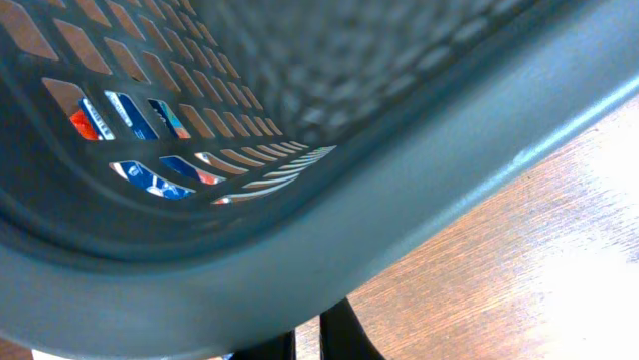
Operator: How far does the spot at [622, 155] lie from the point of view of this shot?
Robot: I'd estimate 0.289m.
Operator: Where along the depth axis is the spot at [330, 285], counting from the camera?
Robot: The depth is 0.069m.
Operator: Range to the spot at [569, 327]?
Robot: Depth: 0.303m.
Operator: What's the straight distance from the spot at [622, 155] over to the spot at [496, 277]?
Robot: Somewhere around 0.155m.
Operator: How much is the distance from the spot at [330, 285] to the spot at [569, 327]?
Robot: approx 0.350m
